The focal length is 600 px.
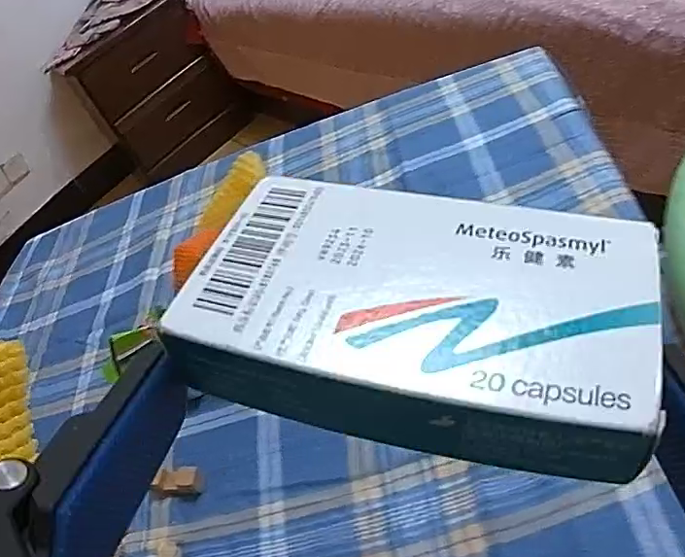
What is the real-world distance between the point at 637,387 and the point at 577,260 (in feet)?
0.097

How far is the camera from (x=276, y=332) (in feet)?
0.343

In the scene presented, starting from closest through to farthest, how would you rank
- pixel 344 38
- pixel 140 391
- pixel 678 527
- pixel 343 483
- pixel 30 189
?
pixel 140 391 < pixel 678 527 < pixel 343 483 < pixel 344 38 < pixel 30 189

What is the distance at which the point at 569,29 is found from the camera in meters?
0.690

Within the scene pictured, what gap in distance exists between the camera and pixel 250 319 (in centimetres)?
10.8

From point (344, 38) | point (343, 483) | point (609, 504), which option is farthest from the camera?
point (344, 38)

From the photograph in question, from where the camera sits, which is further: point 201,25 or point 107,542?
point 201,25

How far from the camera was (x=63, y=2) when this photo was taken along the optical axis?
172.6cm

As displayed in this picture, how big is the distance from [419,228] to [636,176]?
756mm

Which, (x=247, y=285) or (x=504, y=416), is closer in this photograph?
(x=504, y=416)

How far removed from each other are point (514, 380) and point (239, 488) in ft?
0.733

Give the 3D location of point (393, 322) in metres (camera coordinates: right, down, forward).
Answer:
(0.009, 0.008, 0.103)

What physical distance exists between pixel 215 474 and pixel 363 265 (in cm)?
21.9

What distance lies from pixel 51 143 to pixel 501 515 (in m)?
2.071

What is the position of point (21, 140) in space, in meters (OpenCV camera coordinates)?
(-1.129, -0.433, 1.826)

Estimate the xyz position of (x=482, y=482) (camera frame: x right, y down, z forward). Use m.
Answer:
(0.055, 0.085, 0.230)

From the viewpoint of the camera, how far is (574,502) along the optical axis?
206mm

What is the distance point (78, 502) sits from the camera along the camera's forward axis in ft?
0.259

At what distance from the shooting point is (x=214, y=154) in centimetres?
187.0

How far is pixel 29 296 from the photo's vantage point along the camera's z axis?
518mm

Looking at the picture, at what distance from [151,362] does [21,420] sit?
0.518 ft

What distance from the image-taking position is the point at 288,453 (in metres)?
0.284

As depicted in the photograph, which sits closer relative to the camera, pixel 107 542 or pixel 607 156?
pixel 107 542
